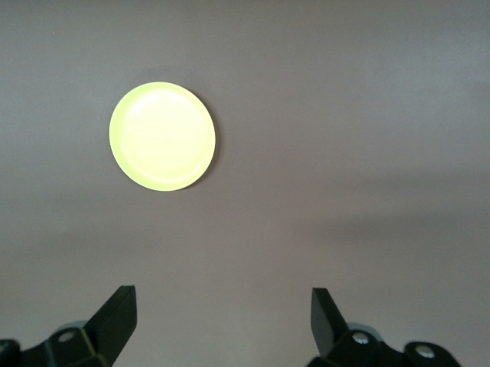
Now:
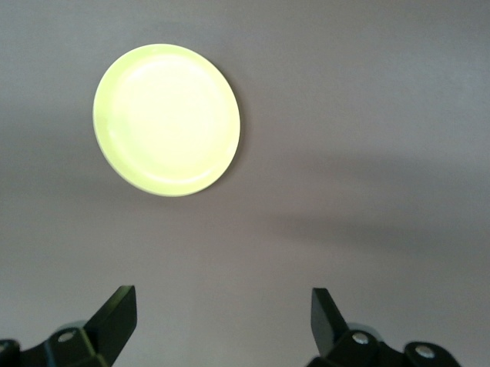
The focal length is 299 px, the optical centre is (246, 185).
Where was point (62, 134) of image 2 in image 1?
[87, 161]
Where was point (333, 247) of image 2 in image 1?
[304, 211]
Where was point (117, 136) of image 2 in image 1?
[128, 155]
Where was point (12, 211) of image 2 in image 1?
[56, 229]
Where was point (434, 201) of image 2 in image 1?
[372, 161]
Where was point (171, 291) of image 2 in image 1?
[186, 272]
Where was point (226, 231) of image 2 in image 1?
[220, 213]
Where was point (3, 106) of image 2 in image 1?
[44, 149]
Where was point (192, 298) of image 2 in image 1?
[203, 275]
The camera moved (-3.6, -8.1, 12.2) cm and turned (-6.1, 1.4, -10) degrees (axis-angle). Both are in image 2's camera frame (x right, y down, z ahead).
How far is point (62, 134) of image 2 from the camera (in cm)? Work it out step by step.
Match in image 1: (87, 161)
Lens distortion: small
Corrected for the turn = (87, 161) rotated by (6.1, -1.4, 10) degrees = (84, 99)
Shift in y = 99 - 134 = -35 px
Pixels from centre = 99 - 185 = -86 px
Depth = (focal length * move down - pixels from centre * move ahead) / shift = (299 * (-8.1) - (-86) * 12.2) / (-35) = (-2421.9 - (-1049.2)) / (-35) = -1372.7 / (-35) = 39.2 cm
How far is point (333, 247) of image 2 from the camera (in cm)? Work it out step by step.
Match in image 1: (304, 211)
Lens distortion: small
Corrected for the turn = (304, 211) rotated by (6.1, -1.4, 10) degrees = (294, 188)
Shift in y = 188 - 247 = -59 px
Pixels from centre = 188 - 185 = 3 px
Depth = (focal length * move down - pixels from centre * move ahead) / shift = (299 * (-8.1) - 3 * 12.2) / (-59) = (-2421.9 - 36.6) / (-59) = -2458.5 / (-59) = 41.7 cm
